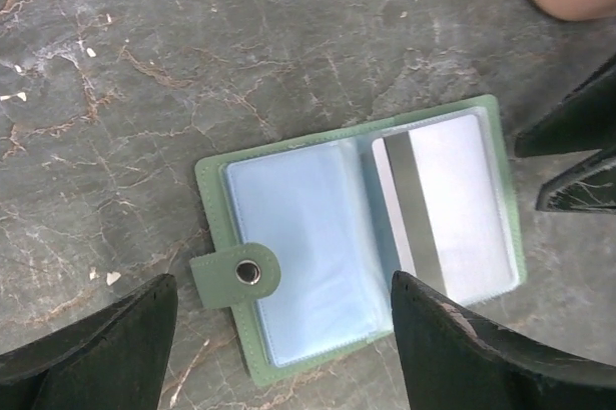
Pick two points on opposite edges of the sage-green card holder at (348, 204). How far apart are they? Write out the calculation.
True size ≈ 10.0 cm
Edge pixels: (332, 131), (378, 337)
Apparent size = √((378 − 332)² + (337 − 131)²) = 211 px
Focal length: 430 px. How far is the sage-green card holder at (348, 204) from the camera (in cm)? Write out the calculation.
Depth = focal length × true size ÷ apparent size = 430 × 10.0 ÷ 211 = 20.4 cm
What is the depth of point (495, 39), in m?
0.23
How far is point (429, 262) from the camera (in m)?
0.20
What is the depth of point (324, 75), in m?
0.20
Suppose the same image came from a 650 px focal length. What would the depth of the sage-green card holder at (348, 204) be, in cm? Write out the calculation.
Depth = focal length × true size ÷ apparent size = 650 × 10.0 ÷ 211 = 30.8 cm
